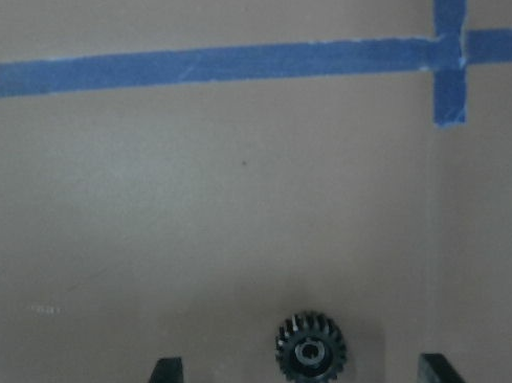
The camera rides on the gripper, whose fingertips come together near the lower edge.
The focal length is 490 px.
Q: vertical offset of the small black toothed bearing gear from the tool axis in the gripper's own frame? [centimetres] Answer in a sentence.
A: In the gripper frame, the small black toothed bearing gear's up/down displacement from the approach line is 1.5 cm up.
Q: What lateral offset separates the small black toothed bearing gear from the gripper's fingertips? [centimetres] Answer in a sentence.
A: The left/right displacement of the small black toothed bearing gear relative to the tool tip is 0.3 cm right.
Q: the depth at the small black toothed bearing gear? [centimetres] Answer in a sentence.
A: Relative to the camera, the small black toothed bearing gear sits at a depth of 15.3 cm.
